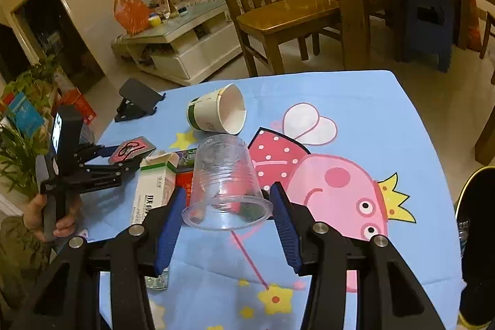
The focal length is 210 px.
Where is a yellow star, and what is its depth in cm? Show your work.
Position in the image: (184, 139)
Opposite edges: (172, 143), (195, 137)
Apparent size = √((195 − 172)² + (143 − 137)²) = 24 px
Actual size ≈ 4.0 cm
Depth = focal length × actual size ÷ apparent size = 210 × 4.0 ÷ 24 = 35.0 cm
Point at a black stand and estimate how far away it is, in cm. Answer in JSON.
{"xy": [140, 99], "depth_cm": 44.7}
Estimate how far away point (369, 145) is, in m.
0.215
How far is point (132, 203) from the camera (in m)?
0.283
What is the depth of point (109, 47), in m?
2.747
